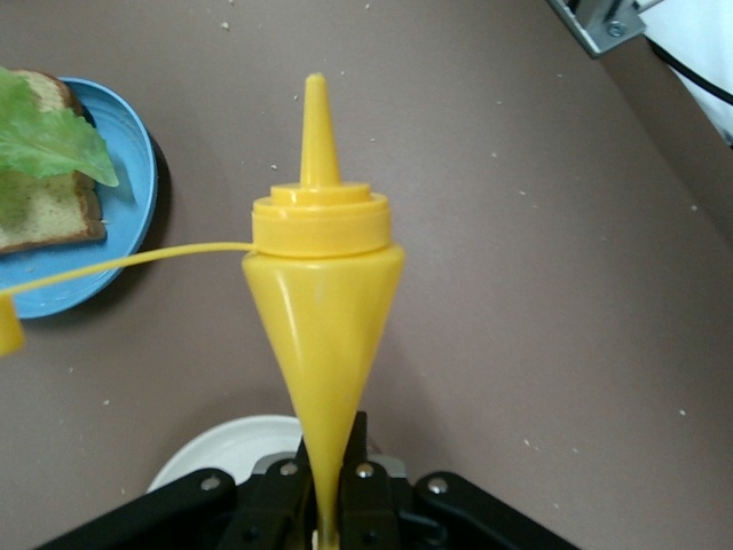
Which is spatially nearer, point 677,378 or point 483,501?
point 483,501

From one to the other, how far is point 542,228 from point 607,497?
17.8 centimetres

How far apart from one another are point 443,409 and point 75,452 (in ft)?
0.927

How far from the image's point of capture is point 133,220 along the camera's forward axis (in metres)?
0.360

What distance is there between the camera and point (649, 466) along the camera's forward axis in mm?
273

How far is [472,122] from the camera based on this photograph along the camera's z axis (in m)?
0.336

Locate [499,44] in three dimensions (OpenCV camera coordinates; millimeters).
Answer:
(103, -183, 345)

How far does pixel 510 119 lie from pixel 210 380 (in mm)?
298

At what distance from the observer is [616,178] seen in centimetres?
31.1

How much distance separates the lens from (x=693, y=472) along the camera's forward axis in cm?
26.9

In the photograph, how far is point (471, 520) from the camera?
9.6 centimetres

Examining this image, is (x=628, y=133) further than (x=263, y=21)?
No

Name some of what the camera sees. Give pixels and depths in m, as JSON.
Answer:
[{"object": "bottle", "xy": [323, 297], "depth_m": 0.110}, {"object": "blue plate", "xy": [120, 138], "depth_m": 0.369}]

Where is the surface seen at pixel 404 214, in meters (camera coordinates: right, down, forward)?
(0.027, -0.046, 0.331)

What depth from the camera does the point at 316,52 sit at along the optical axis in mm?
371

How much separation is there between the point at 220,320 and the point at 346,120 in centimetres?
18.5

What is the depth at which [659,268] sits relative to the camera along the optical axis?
0.967 ft
